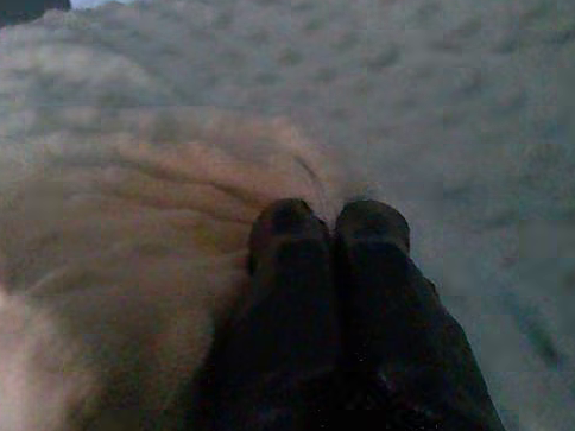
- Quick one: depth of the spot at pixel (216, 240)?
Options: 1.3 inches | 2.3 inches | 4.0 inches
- 4.0 inches
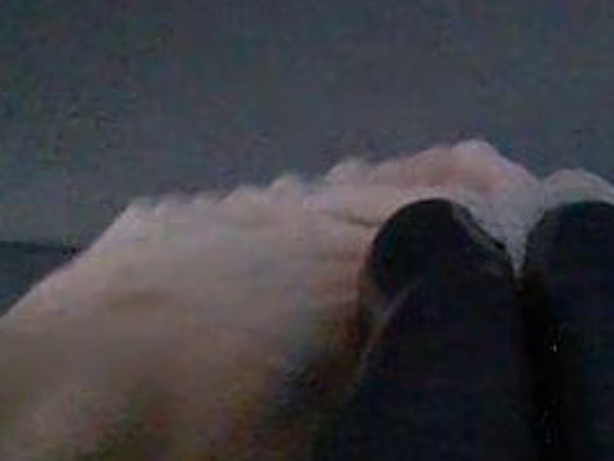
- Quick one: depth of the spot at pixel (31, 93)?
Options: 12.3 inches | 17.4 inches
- 17.4 inches
